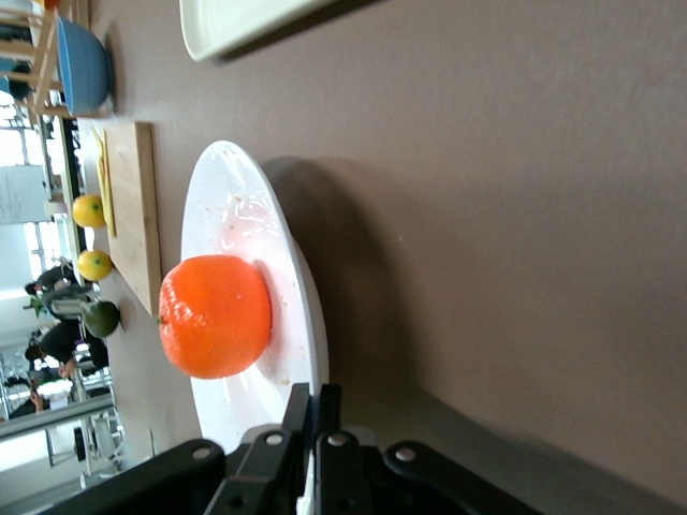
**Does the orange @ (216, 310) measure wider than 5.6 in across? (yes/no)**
No

